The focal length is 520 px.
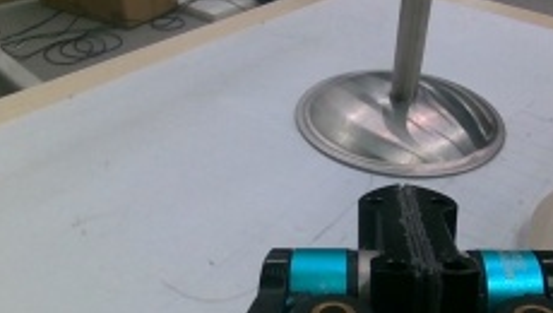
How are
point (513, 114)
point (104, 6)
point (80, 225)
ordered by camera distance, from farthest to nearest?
1. point (104, 6)
2. point (513, 114)
3. point (80, 225)

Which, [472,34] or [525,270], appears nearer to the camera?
[525,270]

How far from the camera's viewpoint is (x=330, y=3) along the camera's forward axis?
57.6cm

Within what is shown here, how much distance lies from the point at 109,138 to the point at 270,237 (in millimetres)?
144

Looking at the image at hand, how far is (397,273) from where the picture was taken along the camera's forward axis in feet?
0.22

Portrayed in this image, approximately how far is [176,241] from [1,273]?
80 millimetres

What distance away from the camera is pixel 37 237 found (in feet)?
0.92

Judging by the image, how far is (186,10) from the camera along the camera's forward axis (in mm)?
2312

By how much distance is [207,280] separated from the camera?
249 millimetres

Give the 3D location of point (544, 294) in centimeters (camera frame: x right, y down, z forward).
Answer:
(3.8, 1.9, 6.7)

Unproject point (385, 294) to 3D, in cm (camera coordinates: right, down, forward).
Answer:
(1.5, 1.9, 6.9)

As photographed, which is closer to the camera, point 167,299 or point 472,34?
point 167,299

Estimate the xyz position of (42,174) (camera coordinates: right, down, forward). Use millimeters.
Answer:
(-135, 12, 325)

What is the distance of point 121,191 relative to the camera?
30.9cm

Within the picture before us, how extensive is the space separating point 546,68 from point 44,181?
15.96 inches

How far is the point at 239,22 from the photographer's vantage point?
57.7 cm

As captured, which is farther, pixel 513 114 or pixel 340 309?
pixel 513 114

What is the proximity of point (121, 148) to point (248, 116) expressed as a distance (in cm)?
8.7

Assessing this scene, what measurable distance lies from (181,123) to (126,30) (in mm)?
1937

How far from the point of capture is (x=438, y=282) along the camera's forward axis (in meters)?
0.07

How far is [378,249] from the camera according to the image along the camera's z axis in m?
0.08

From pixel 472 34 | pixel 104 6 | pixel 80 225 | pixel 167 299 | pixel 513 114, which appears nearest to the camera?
pixel 167 299

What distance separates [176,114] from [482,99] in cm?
22.6
